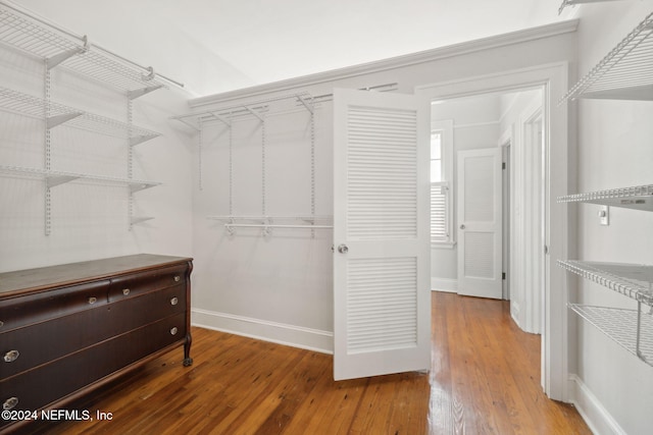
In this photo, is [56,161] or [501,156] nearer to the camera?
[56,161]

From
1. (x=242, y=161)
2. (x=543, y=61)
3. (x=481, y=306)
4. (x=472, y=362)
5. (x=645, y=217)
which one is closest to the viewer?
(x=645, y=217)

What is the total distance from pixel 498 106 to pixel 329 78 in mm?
2852

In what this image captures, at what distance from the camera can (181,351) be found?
2494 mm

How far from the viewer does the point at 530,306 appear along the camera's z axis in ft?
9.51

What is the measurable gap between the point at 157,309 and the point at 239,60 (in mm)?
2592

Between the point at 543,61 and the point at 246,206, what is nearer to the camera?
the point at 543,61

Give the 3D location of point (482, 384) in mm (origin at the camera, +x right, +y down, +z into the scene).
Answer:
(1104, 1187, 2051)

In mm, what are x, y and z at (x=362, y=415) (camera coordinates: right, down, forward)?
(219, 1197, 1748)

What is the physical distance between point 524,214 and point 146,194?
3.71 meters

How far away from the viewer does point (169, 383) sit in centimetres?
205

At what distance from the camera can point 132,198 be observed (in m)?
2.55

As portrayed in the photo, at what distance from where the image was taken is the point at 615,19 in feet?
4.74

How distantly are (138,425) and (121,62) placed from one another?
2.66 meters

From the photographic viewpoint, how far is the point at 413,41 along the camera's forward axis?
2.71 meters

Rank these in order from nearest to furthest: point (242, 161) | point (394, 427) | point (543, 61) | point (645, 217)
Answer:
point (645, 217) → point (394, 427) → point (543, 61) → point (242, 161)

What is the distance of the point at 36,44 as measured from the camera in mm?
1896

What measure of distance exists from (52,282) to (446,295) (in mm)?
4231

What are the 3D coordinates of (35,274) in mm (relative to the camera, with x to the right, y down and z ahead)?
(-1714, 336, 1701)

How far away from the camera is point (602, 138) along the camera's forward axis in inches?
63.2

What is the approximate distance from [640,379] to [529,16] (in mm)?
2567

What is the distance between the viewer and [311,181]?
2604mm

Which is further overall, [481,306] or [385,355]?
[481,306]
